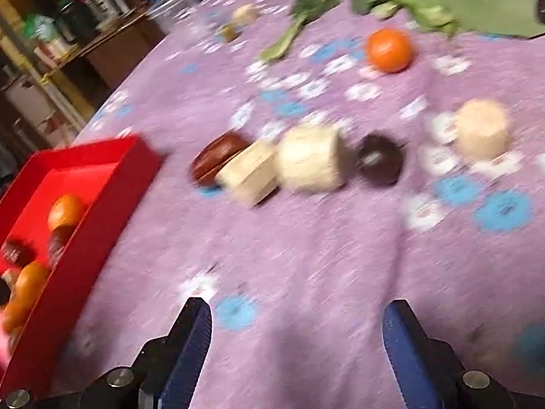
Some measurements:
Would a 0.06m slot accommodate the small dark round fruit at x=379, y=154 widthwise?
Yes
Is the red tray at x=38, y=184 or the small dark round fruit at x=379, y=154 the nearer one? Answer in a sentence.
Checking the red tray at x=38, y=184 against the small dark round fruit at x=379, y=154, the one with less depth is the small dark round fruit.
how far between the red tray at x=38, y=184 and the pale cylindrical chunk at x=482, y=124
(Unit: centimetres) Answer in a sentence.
Measured in 3D, the distance from the red tray at x=38, y=184 to the pale cylindrical chunk at x=482, y=124 is 47cm.
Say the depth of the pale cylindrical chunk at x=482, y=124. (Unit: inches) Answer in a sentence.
Looking through the camera, the pale cylindrical chunk at x=482, y=124 is about 6in away.
